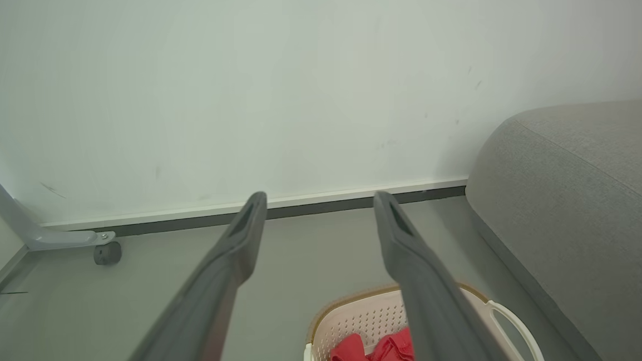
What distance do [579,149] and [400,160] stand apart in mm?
365

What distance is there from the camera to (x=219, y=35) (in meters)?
0.51

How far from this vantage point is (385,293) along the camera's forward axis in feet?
1.41

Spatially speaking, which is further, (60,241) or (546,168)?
(60,241)

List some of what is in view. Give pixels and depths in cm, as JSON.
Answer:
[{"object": "basket", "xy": [351, 319], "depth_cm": 43.2}, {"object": "clothing", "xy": [373, 357], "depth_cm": 44.1}, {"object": "seat", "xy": [584, 202], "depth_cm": 39.4}]

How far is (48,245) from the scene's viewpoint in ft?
1.91

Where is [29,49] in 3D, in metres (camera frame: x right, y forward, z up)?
(-0.533, 0.464, 0.241)

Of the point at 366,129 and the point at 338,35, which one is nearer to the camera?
the point at 338,35

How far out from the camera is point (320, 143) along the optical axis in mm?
665

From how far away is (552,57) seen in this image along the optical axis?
0.63 meters

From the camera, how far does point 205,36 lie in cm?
51.0

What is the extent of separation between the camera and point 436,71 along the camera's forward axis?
0.61 metres

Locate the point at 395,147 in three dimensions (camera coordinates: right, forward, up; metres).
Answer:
(0.193, 0.702, 0.085)

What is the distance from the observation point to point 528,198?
480mm

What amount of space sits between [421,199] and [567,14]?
1.781ft

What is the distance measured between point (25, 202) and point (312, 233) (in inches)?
27.93

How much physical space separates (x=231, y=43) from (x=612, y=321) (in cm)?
76.1

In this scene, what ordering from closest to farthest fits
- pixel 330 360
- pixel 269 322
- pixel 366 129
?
pixel 330 360, pixel 269 322, pixel 366 129
